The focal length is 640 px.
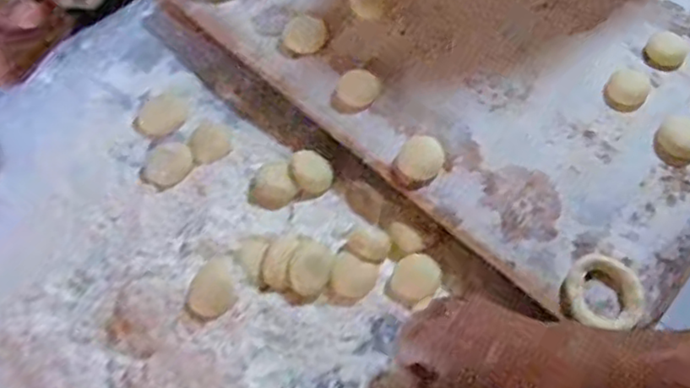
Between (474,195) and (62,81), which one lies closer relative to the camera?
(474,195)

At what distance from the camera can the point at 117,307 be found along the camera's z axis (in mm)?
588

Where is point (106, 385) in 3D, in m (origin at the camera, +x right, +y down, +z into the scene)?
(-0.174, 0.142, 0.569)

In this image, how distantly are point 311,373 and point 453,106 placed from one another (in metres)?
0.272

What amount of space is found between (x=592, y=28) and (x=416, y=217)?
292 mm

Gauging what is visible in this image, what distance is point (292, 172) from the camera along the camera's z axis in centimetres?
63.2

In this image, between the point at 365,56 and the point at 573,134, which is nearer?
the point at 573,134

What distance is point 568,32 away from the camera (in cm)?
65.4

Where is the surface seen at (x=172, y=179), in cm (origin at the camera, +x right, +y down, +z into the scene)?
(-15.7, -1.7, 67.1)

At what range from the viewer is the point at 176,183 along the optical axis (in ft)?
2.200

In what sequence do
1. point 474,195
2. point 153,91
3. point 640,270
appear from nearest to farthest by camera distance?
point 640,270
point 474,195
point 153,91

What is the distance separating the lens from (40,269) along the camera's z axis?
2.109 ft

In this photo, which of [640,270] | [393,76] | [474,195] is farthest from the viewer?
[393,76]

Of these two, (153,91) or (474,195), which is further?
(153,91)

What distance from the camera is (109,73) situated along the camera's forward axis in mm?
747

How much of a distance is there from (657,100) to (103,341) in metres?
0.534

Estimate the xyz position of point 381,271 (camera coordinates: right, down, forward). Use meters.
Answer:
(0.036, 0.067, 0.588)

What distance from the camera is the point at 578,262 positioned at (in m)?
0.528

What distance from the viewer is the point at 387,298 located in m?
0.580

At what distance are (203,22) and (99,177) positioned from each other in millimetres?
189

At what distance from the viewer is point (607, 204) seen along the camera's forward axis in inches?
21.75

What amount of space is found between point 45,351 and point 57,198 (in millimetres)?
155

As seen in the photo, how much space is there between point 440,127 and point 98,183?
1.079ft
